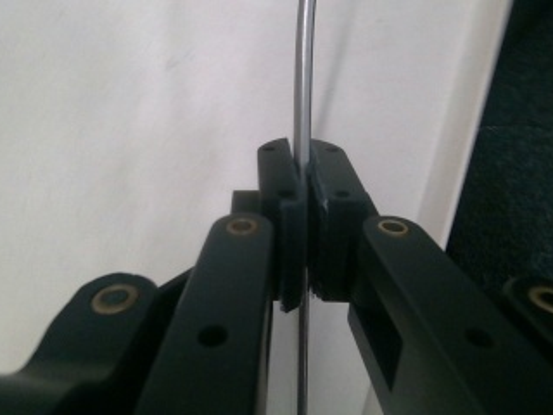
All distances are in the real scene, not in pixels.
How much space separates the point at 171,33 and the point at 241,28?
3.0 cm

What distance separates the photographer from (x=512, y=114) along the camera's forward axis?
197 millimetres

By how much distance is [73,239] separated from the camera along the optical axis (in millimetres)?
148

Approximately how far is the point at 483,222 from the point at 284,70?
0.413 feet

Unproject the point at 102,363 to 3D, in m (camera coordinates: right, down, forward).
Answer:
(-0.024, 0.021, 0.051)

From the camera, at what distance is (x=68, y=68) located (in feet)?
0.502

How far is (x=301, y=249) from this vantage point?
0.300 ft

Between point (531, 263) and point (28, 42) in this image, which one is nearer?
point (28, 42)

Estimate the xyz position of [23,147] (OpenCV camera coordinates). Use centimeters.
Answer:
(-10.2, -2.4, 14.8)

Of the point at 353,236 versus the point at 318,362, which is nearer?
the point at 353,236

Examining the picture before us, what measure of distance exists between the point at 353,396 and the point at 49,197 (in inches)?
5.86

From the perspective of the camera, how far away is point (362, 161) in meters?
0.168

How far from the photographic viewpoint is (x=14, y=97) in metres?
0.149

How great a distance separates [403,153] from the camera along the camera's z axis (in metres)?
0.171

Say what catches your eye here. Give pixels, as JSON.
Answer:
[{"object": "thin handle", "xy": [303, 78]}]

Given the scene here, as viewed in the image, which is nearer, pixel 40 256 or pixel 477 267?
pixel 40 256

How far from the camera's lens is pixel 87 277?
147mm

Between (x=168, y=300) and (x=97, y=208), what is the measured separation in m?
0.097
